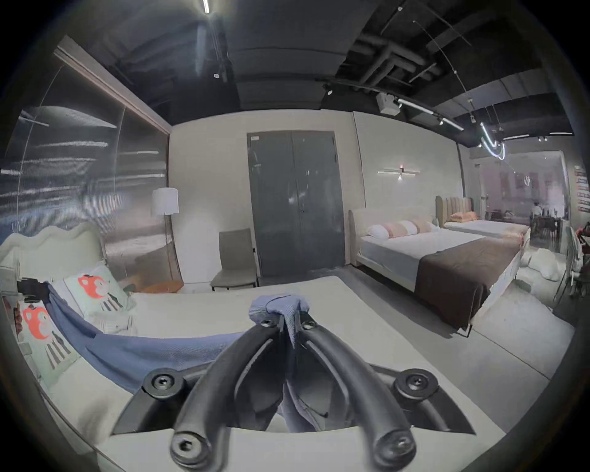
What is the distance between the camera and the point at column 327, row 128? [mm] The depth is 2543 mm.
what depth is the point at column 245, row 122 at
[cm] Estimated at 233.4 cm.
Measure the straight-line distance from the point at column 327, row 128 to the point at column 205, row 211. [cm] My estimate is 237.8 cm.
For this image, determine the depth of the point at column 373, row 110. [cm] It's about 262.2 cm away.
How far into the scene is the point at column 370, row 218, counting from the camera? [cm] Estimated at 261.3 cm.
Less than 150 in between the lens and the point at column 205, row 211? Yes.
